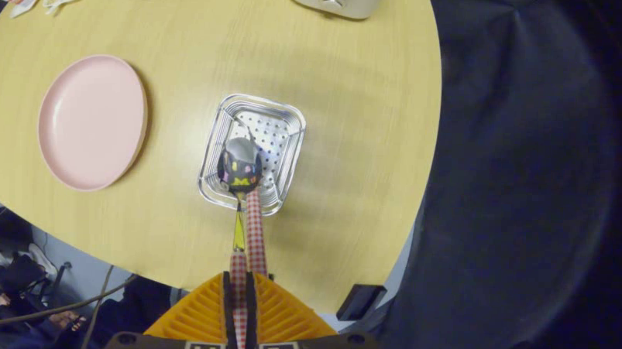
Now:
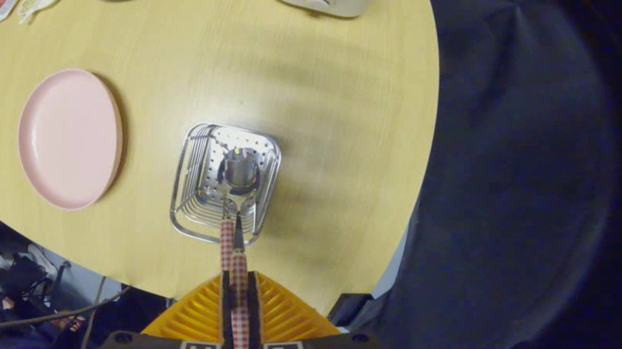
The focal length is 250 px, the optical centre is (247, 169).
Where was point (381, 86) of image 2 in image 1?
[389, 81]
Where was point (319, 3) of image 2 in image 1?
[333, 5]
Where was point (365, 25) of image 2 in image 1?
[374, 26]
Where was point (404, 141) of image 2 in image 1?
[412, 132]
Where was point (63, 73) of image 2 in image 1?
[92, 58]
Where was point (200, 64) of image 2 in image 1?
[225, 56]
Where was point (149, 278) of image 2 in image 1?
[162, 267]
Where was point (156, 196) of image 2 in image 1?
[177, 178]
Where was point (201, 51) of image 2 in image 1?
[226, 45]
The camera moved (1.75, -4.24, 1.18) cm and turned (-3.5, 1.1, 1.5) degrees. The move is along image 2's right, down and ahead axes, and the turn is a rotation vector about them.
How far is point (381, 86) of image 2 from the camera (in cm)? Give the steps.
Match in image 1: (389, 81)
Lens distortion: too large to triangulate
Estimated depth ≈ 27.4 cm
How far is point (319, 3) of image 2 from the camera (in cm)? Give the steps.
Match in image 1: (333, 5)
Lens distortion: too large to triangulate
Estimated depth ≈ 21.5 cm
